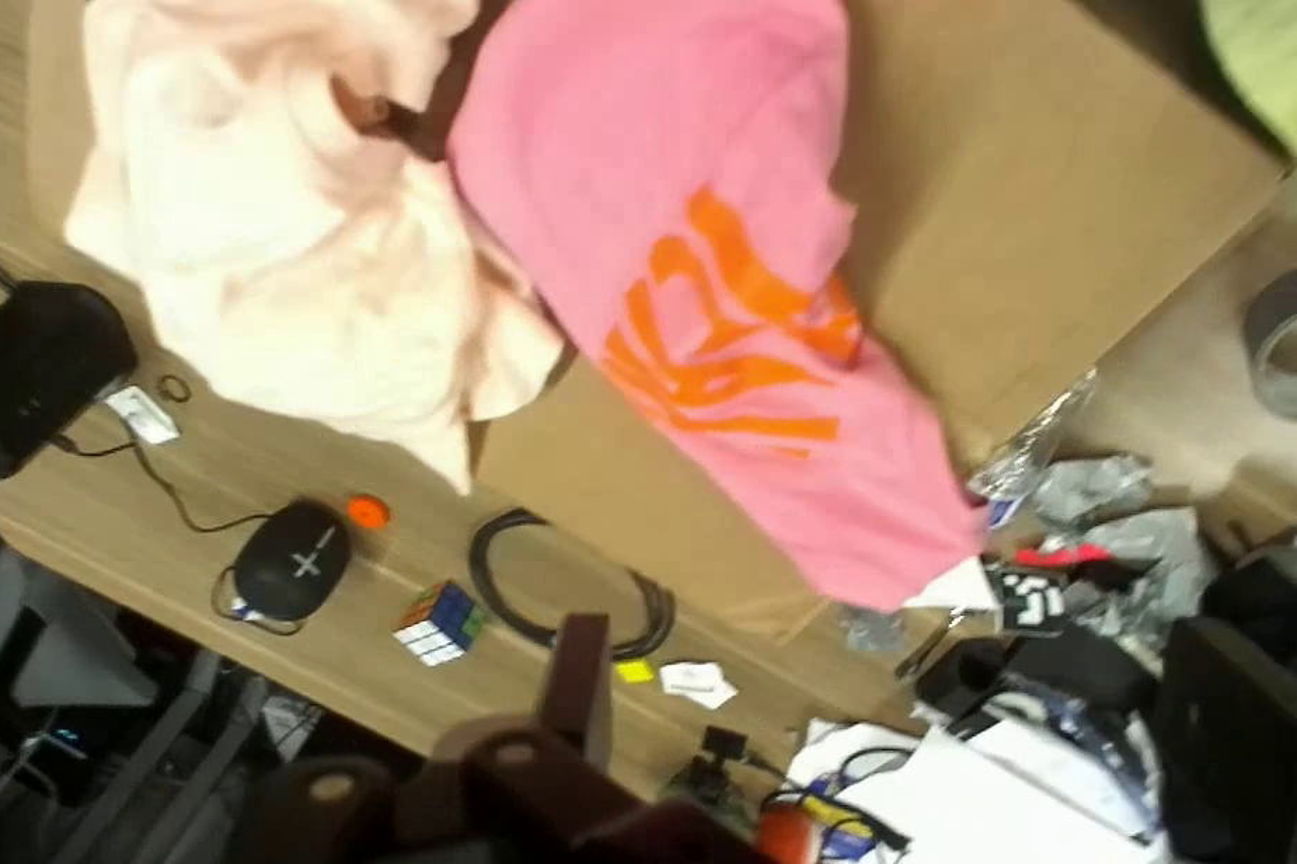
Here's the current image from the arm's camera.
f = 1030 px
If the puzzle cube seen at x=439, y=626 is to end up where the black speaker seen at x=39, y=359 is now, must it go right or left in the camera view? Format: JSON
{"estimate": "left"}

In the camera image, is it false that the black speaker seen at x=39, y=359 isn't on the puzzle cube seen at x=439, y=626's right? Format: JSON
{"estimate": "no"}

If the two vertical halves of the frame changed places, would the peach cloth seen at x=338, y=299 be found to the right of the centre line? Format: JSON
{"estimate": "yes"}

